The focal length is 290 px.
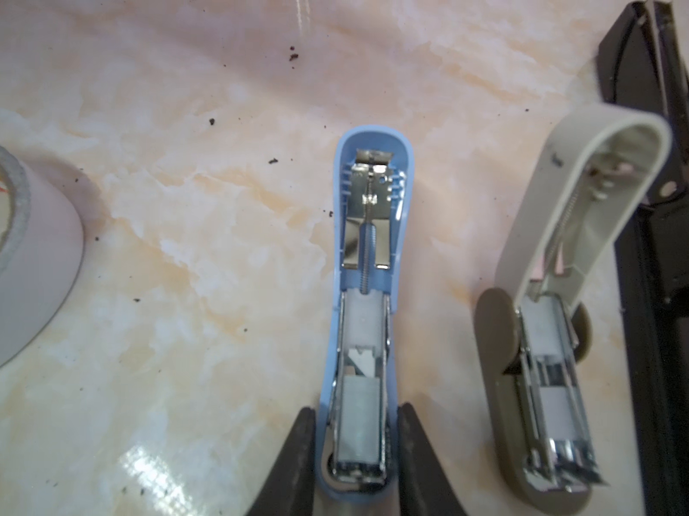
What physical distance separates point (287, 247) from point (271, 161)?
47 millimetres

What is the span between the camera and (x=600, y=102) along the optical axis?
0.17m

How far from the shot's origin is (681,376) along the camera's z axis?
100 mm

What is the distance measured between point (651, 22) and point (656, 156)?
17.1 cm

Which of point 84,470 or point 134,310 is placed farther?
point 134,310

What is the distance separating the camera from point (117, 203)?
0.13m

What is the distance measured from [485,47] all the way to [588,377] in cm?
19.5

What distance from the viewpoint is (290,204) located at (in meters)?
0.14

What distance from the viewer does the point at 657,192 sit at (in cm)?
12.4

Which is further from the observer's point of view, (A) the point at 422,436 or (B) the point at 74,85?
(B) the point at 74,85

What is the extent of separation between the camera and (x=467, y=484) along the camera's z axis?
0.309 feet

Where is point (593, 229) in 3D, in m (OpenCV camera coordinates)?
(0.072, -0.008, 0.081)

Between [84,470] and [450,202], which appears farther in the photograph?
[450,202]

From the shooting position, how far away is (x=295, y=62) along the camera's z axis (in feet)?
0.58

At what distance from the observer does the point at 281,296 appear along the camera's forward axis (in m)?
0.12

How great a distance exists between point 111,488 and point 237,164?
0.12 metres

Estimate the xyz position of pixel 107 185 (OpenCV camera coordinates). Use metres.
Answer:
(-0.110, -0.031, 0.137)
